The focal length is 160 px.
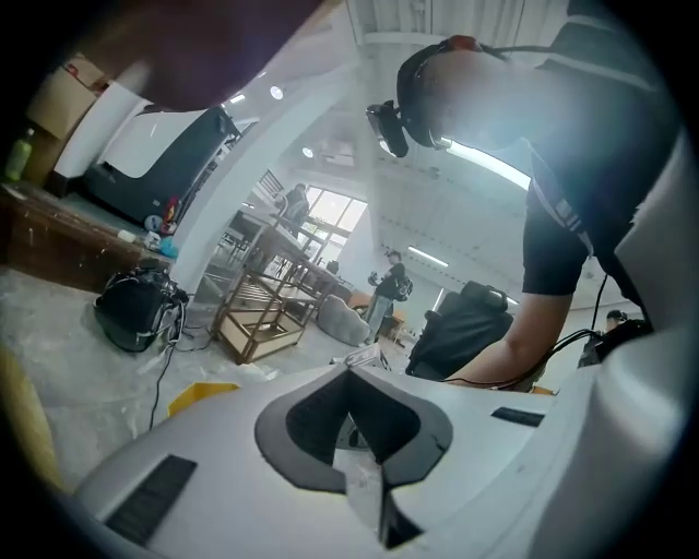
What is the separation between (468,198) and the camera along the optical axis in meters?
2.17

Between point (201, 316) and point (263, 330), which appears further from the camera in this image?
point (263, 330)

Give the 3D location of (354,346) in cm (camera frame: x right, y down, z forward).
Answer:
(6.0, 91.0, 216.5)

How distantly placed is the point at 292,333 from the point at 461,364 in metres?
1.17

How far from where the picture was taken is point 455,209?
2.54 meters

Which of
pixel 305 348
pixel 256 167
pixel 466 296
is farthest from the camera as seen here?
pixel 305 348

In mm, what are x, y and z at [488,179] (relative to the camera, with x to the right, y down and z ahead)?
(1913, -1395, 1661)

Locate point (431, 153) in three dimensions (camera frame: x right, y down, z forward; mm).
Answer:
(1148, -1786, 1834)

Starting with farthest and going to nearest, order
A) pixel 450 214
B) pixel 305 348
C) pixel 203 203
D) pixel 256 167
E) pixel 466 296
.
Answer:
pixel 450 214 → pixel 305 348 → pixel 466 296 → pixel 256 167 → pixel 203 203

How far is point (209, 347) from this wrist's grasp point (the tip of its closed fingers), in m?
0.98

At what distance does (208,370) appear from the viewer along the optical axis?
540 mm

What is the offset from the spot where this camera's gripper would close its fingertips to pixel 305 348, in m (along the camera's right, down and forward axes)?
(-0.406, 0.558, 1.270)

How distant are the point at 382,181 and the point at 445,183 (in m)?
1.17

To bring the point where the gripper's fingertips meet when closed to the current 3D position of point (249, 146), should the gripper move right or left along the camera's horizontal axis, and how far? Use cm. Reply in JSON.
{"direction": "left", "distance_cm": 61.2}

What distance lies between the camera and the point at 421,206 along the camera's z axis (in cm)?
301.0

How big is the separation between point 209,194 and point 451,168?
2789 mm

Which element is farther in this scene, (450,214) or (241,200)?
(450,214)

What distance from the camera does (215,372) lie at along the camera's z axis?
0.56 m

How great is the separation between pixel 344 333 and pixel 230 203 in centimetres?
182.6

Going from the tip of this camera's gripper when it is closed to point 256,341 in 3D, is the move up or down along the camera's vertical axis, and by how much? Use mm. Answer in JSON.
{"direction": "down", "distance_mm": 252}

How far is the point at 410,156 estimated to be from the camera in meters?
2.07

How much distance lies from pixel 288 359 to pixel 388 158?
303.3cm

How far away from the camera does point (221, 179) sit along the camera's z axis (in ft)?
2.34

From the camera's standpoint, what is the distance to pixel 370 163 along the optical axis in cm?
236.8

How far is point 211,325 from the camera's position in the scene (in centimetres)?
84.3

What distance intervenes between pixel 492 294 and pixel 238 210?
1776 millimetres

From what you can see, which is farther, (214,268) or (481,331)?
(214,268)
